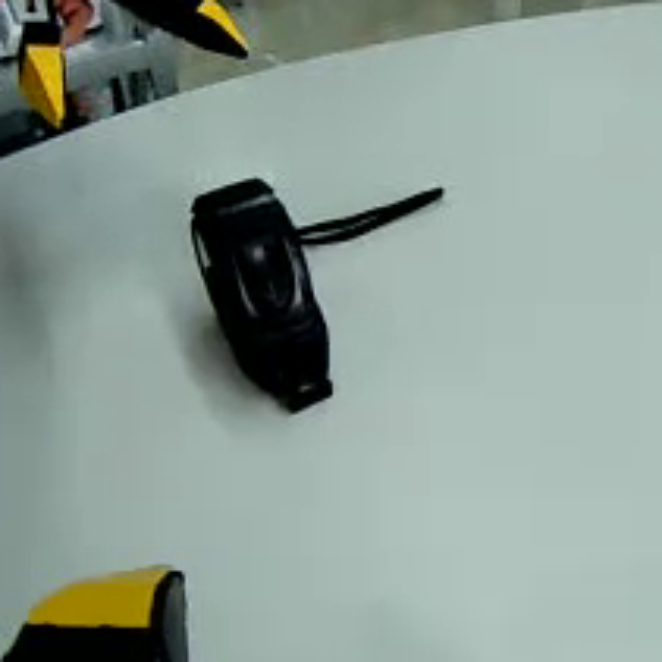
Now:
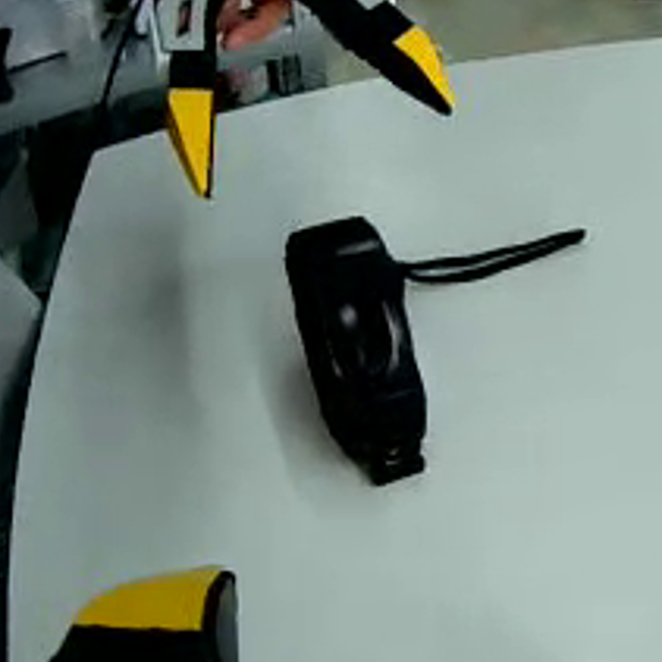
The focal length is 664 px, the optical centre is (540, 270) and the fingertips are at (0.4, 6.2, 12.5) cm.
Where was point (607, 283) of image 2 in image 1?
[475, 237]
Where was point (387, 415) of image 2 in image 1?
[296, 348]
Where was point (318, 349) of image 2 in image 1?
[227, 295]
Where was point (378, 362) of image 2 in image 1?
[284, 298]
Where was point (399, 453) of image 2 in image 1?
[310, 380]
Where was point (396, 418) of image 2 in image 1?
[304, 350]
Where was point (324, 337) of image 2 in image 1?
[235, 277]
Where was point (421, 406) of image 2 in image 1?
[325, 340]
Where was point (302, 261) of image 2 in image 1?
[207, 219]
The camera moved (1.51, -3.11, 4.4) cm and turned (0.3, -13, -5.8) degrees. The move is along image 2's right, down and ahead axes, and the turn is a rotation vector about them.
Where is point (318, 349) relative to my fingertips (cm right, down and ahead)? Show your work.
Match in image 1: (227, 295)
Lens distortion: too large to triangulate
Depth by eye: about 25.5 cm
Right of the camera: about -8.9 cm
Down from the camera: about 3.2 cm
Offset = (right, down, depth) - fingertips = (-8.9, 3.2, 25.5) - (0.4, 6.2, 12.5) = (-9.3, -3.0, 13.0) cm
Would closing now pinch that exact spot? no
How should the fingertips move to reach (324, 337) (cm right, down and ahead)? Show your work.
Match in image 1: (235, 277)
Lens distortion: too large to triangulate
Depth by eye: about 24.9 cm
Right of the camera: about -8.4 cm
Down from the camera: about 2.6 cm
Offset = (right, down, depth) - fingertips = (-8.4, 2.6, 24.9) - (0.4, 6.2, 12.5) = (-8.8, -3.6, 12.4) cm
Would closing now pinch that exact spot? no
